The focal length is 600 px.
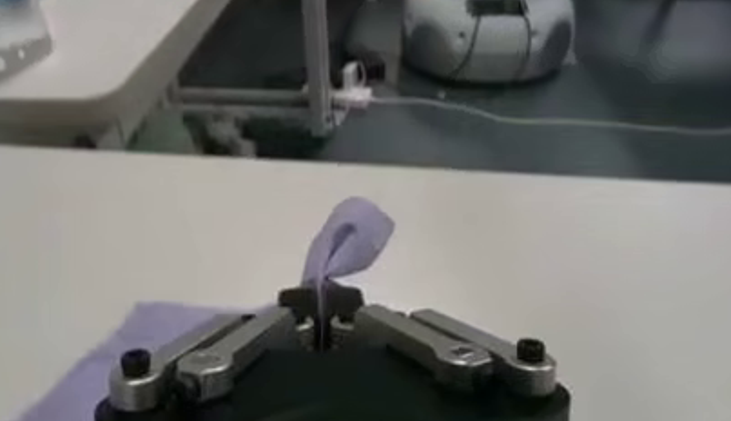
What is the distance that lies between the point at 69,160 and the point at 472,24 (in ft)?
5.51

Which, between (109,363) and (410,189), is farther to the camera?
(410,189)

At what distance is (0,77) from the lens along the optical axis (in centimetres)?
46.2

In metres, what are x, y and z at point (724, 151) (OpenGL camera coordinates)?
(1.016, 0.168, -1.749)

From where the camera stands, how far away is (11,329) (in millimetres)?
266

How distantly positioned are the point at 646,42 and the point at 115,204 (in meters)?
2.40

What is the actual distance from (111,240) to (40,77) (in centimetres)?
22.9

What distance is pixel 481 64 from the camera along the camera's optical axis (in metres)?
1.92

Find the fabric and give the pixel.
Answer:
(345,240)

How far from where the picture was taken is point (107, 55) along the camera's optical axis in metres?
0.49

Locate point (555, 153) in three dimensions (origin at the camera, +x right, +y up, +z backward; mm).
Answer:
(542, 164, -1749)

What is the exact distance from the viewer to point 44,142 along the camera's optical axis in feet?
1.49

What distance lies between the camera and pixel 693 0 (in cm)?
261.5

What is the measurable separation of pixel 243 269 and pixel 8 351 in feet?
0.36

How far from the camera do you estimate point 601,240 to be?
30.7cm

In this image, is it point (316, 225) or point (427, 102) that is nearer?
point (316, 225)

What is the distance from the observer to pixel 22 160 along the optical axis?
370 millimetres

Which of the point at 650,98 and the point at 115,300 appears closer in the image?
the point at 115,300
